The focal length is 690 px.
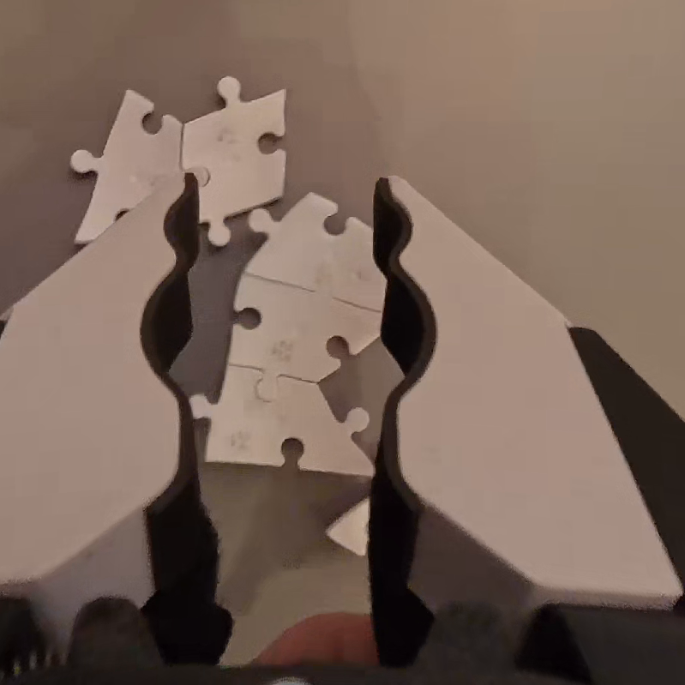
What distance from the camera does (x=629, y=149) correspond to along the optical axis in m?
0.175

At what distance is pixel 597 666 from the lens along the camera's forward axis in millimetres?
63

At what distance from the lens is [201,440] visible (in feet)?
0.581

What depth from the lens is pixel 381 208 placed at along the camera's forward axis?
127 millimetres

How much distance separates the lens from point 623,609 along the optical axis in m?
0.068

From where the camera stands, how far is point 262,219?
0.561ft

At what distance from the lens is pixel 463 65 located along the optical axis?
17.1cm

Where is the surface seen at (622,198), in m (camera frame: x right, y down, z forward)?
(0.069, -0.038, 0.176)

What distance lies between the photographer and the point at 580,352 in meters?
0.093

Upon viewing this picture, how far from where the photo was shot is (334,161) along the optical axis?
0.563 ft
